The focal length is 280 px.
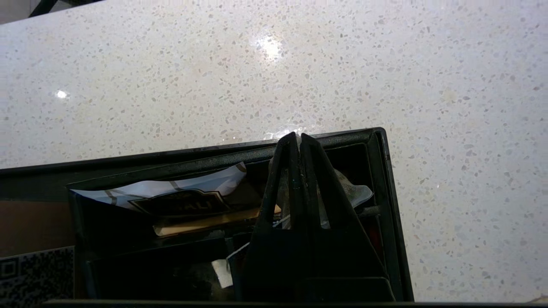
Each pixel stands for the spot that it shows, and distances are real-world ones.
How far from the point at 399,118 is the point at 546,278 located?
0.510 ft

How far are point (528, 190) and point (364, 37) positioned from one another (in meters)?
0.177

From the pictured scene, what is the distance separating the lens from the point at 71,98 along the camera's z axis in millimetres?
257

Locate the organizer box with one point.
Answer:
(385,192)

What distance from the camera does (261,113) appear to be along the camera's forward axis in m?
0.239

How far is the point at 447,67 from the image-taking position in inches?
9.09

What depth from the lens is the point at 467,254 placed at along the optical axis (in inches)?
8.15

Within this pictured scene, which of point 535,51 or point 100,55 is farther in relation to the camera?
point 100,55

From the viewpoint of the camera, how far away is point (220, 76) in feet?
0.813

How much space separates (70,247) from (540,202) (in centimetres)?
33.0

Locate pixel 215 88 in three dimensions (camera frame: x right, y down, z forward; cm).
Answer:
(-5.2, -6.2, 24.6)

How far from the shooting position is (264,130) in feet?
0.773

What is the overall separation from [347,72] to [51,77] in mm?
278

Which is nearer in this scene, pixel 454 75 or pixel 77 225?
pixel 77 225

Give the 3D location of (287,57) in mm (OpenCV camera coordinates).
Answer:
(12, -90, 245)

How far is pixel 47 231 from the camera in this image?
15.6cm

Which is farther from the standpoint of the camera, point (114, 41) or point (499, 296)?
point (114, 41)

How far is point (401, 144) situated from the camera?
22.4 centimetres
